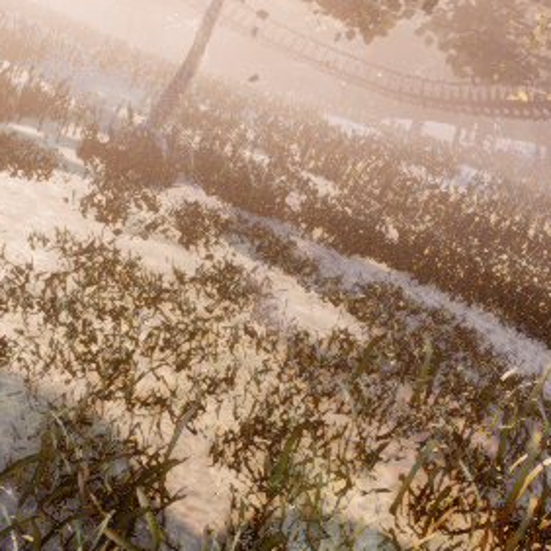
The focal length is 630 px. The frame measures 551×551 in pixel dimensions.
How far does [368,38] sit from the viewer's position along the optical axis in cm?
2162

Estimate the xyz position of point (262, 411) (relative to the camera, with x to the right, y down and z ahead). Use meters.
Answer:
(-0.16, 1.35, 6.97)

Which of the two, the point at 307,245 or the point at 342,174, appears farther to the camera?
the point at 342,174

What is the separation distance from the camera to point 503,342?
12840mm

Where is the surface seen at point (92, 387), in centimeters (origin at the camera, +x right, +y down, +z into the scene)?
(-186, 108, 650)

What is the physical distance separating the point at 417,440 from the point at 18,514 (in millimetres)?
4861

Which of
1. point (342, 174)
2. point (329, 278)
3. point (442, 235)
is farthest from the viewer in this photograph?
point (342, 174)

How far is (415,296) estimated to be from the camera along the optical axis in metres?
13.9

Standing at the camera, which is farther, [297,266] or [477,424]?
[297,266]

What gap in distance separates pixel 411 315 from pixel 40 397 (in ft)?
26.3

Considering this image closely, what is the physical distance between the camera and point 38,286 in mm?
8115

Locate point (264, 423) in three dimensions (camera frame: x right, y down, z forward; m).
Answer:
(-0.14, 1.43, 6.77)

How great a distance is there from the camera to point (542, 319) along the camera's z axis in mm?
15858

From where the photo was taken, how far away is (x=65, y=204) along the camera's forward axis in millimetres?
11336

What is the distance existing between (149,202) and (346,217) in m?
7.24

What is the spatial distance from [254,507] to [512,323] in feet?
33.7

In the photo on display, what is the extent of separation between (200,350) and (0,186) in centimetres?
548

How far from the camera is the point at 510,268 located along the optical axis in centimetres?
2101

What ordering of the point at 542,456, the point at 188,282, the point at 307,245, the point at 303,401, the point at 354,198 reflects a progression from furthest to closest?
the point at 354,198 > the point at 307,245 > the point at 188,282 > the point at 542,456 > the point at 303,401

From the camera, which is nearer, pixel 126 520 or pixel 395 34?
pixel 126 520

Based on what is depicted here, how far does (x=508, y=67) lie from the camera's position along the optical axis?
30.4 meters

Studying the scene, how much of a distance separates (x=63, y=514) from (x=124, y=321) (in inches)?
122

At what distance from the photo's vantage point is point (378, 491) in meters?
6.50
